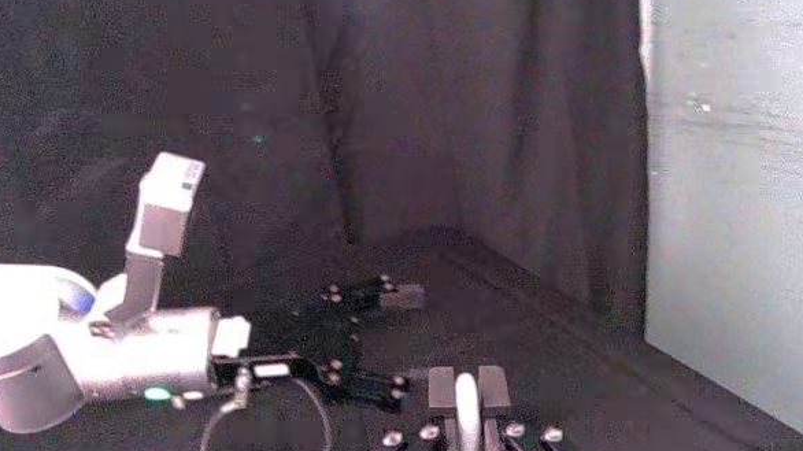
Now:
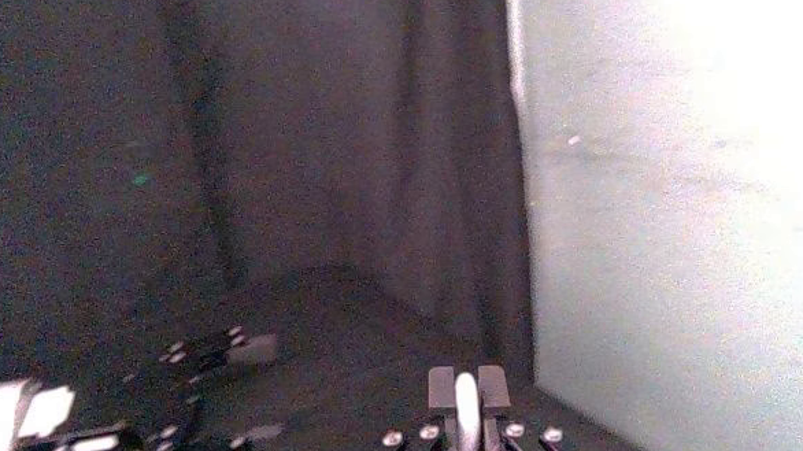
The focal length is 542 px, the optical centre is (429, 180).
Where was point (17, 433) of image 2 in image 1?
[210, 352]
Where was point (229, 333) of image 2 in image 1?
[381, 279]
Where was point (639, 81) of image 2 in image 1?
[788, 43]
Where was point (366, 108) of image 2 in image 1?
[485, 72]
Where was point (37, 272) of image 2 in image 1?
hidden
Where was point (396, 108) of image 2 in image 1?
[515, 72]
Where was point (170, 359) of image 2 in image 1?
[332, 299]
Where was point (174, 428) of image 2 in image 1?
[340, 362]
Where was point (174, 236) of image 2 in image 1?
[303, 191]
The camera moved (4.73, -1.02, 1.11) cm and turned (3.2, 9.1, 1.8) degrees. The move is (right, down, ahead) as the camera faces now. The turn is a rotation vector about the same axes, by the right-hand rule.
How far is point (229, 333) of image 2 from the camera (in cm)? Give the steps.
In image 1: (381, 279)
Lens distortion: small
Without the rotation = (381, 279) rotated by (-3.2, -9.1, -1.8) degrees = (295, 317)
Shift in x = 295 − 229 = 66 px
Pixels from centre = 295 − 429 = -134 px
Depth = (focal length × move right − pixels from centre × move ahead) / shift = (542 × 4.73 − (-134) × 1.11) / 66 = (2563.66 − (-148.74)) / 66 = 2712.4 / 66 = 41.1 cm
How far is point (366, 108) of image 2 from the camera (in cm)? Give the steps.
In image 1: (485, 72)
Lens distortion: small
Without the rotation = (485, 72) rotated by (-3.2, -9.1, -1.8) degrees = (396, 103)
Shift in x = 396 − 366 = 30 px
Pixels from centre = 396 − 429 = -33 px
Depth = (focal length × move right − pixels from centre × move ahead) / shift = (542 × 4.73 − (-33) × 1.11) / 30 = (2563.66 − (-36.63)) / 30 = 2600.29 / 30 = 86.7 cm
